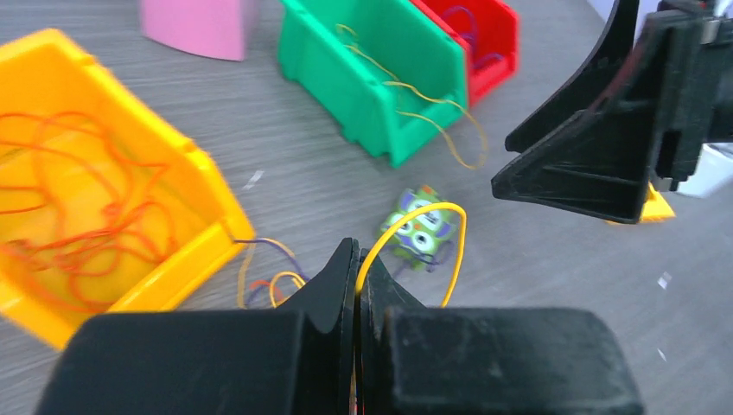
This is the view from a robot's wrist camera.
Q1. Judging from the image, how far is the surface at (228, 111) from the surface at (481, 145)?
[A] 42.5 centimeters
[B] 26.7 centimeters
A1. [B] 26.7 centimeters

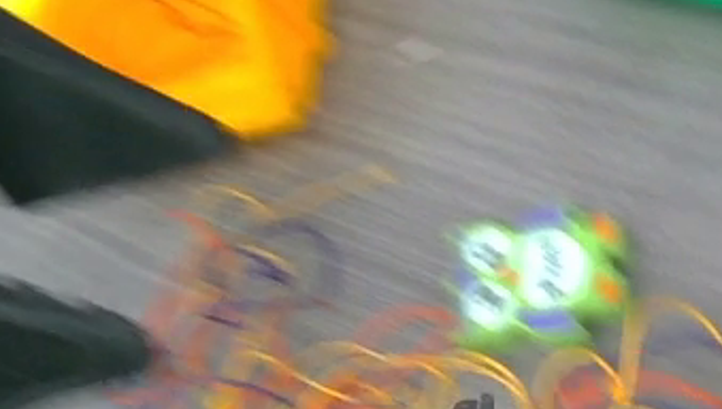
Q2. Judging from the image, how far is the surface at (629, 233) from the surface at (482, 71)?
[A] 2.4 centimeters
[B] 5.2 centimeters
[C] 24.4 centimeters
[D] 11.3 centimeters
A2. [D] 11.3 centimeters

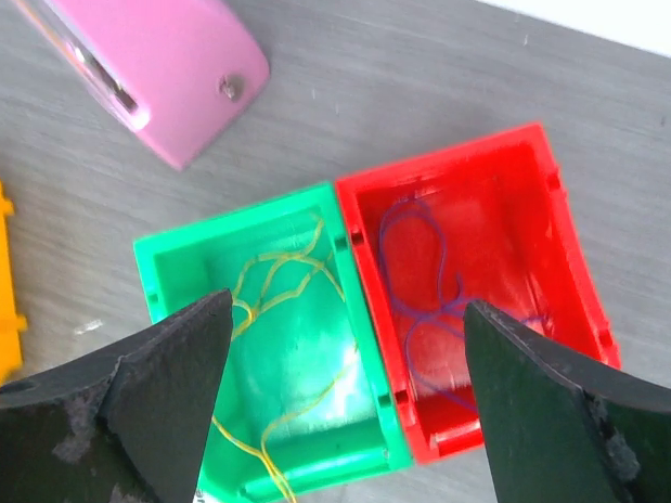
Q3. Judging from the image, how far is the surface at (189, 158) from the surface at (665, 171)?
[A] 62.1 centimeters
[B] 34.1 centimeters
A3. [B] 34.1 centimeters

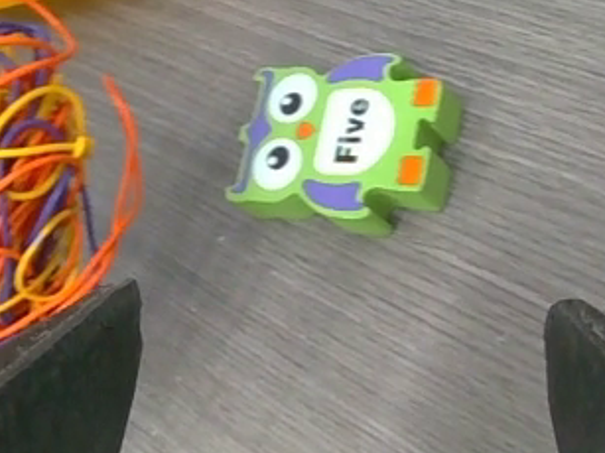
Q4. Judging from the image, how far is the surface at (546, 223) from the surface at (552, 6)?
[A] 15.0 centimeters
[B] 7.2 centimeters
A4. [B] 7.2 centimeters

